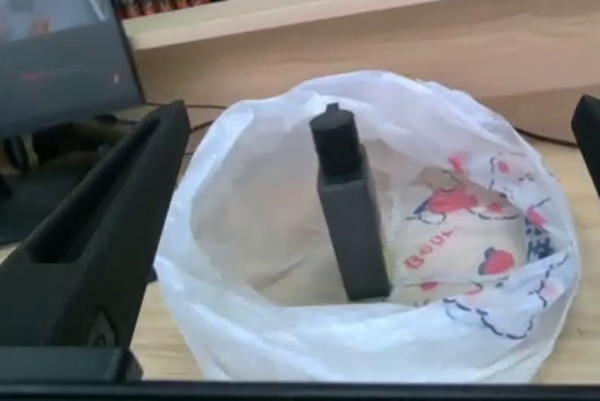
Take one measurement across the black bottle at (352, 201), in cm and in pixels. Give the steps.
Actual span: about 3.7 cm
Endpoints: (323, 208), (376, 196)
Span in the image = sqrt((376 - 323)^2 + (208 - 196)^2) = 54 px
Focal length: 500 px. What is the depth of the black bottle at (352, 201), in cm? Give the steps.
Depth = focal length * actual span / span in the image = 500 * 3.7 / 54 = 34.3 cm
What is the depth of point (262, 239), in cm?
40.7
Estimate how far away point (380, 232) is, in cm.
35.5
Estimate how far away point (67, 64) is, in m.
0.57
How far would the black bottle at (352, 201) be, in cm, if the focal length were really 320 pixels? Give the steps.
Depth = focal length * actual span / span in the image = 320 * 3.7 / 54 = 21.9 cm
